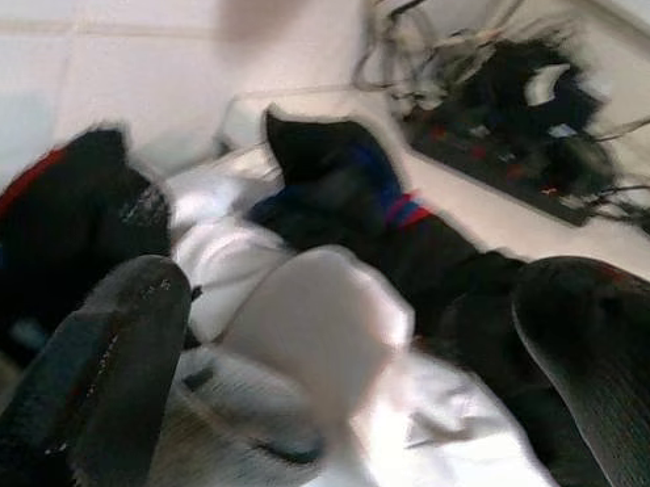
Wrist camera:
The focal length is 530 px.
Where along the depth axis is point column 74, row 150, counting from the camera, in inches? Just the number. 5.6
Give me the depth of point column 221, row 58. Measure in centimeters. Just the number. 36.5
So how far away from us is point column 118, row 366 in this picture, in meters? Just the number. 0.068
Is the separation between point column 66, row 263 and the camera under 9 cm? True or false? False.
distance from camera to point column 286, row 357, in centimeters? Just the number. 14.3
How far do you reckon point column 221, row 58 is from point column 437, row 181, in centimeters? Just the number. 24.0
